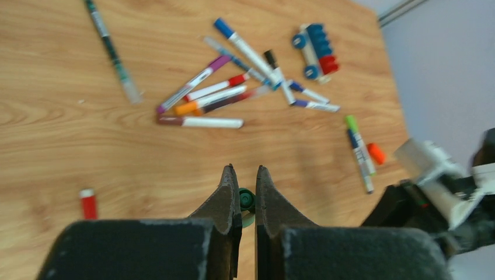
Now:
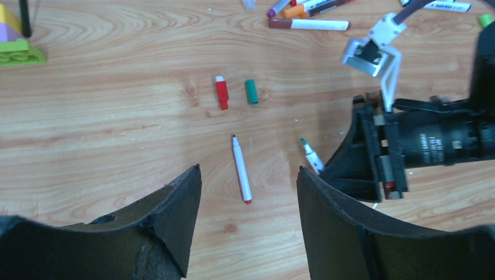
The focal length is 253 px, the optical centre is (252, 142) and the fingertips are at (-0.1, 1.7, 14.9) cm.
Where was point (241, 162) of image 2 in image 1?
out of view
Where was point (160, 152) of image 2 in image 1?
out of view
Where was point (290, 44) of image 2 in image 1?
[182, 142]
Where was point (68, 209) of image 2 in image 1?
out of view
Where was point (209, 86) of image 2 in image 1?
[72, 201]
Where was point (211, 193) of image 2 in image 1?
out of view
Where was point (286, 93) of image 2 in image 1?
[176, 199]
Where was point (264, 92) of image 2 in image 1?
[147, 201]
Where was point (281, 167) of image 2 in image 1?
out of view
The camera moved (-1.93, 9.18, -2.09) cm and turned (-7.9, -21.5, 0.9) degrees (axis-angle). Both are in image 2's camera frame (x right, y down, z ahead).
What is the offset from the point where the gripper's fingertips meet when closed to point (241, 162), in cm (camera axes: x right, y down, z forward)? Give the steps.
In image 1: out of view, so can't triangulate
Depth by eye ~ 31.1 cm
Right of the camera ~ -1.2 cm
Down from the camera ~ 2.5 cm
Offset = (right, down, depth) - fingertips = (-1.2, 2.5, 31.1) - (-0.1, 1.7, 14.9) = (-1.1, 0.8, 16.2) cm
Between the fingers? no
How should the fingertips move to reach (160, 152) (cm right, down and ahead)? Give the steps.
In image 1: out of view, so can't triangulate
Depth by eye ~ 29.6 cm
Right of the camera = (x - centre x) * depth / focal length = (160 - 252) * 29.6 / 253 = -10.8 cm
Down from the camera = (y - centre y) * depth / focal length = (152 - 142) * 29.6 / 253 = 1.2 cm
Offset = (right, down, depth) - fingertips = (-10.8, 1.2, 29.6) - (-0.1, 1.7, 14.9) = (-10.7, -0.5, 14.7) cm
Between the fingers? no
